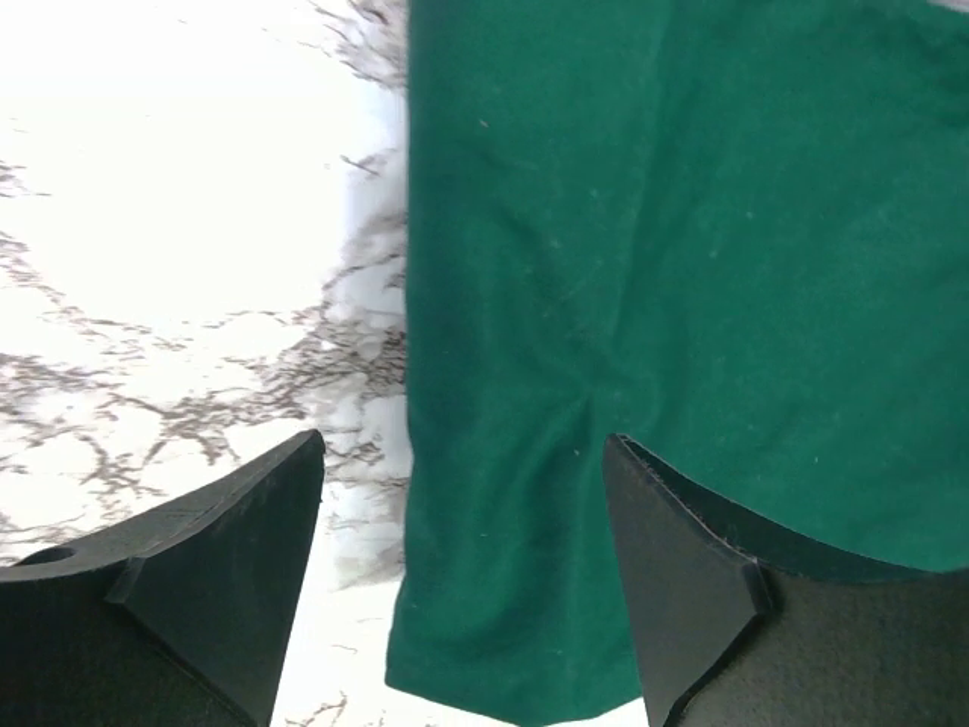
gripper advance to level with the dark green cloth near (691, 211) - 12.4cm
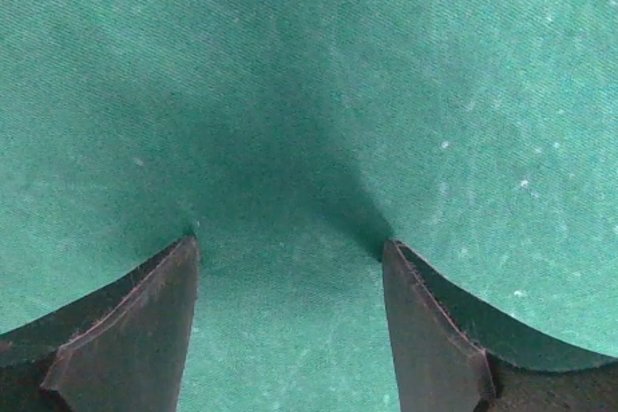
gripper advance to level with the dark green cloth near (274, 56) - 3.0cm
